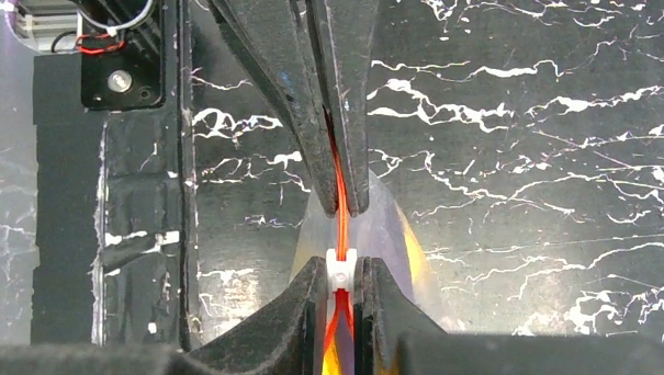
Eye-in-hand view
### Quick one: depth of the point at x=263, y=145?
approx. 0.422 m

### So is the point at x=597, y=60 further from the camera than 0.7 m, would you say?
no

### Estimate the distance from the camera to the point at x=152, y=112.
approx. 0.432 m

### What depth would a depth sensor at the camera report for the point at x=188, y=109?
approx. 0.431 m

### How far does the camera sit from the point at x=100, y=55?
approx. 0.437 m

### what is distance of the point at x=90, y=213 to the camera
approx. 0.412 m

